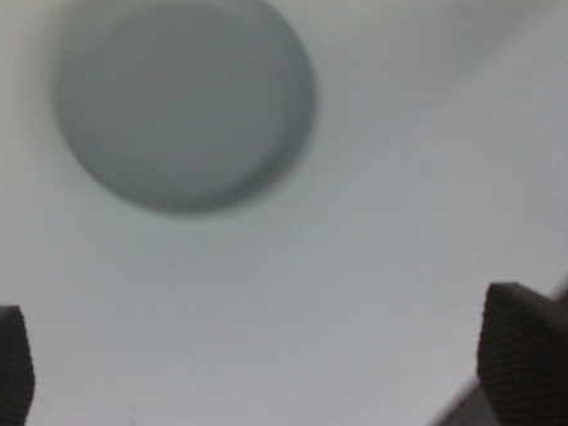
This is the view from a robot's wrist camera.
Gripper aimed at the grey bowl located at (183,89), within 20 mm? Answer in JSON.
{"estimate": false}
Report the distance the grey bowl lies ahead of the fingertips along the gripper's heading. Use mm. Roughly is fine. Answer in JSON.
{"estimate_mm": 314}
